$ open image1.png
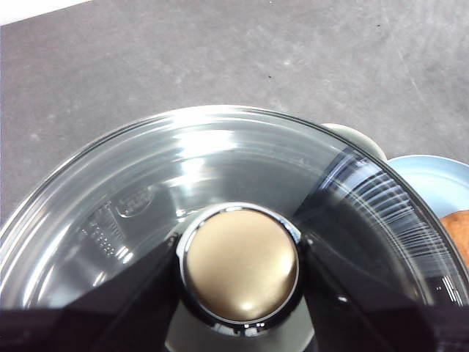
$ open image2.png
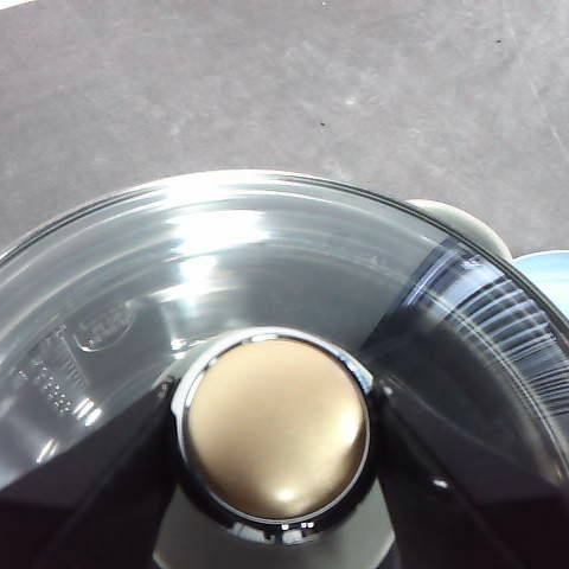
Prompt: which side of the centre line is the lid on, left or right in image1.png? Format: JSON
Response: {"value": "left"}

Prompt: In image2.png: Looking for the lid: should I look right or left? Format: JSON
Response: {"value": "left"}

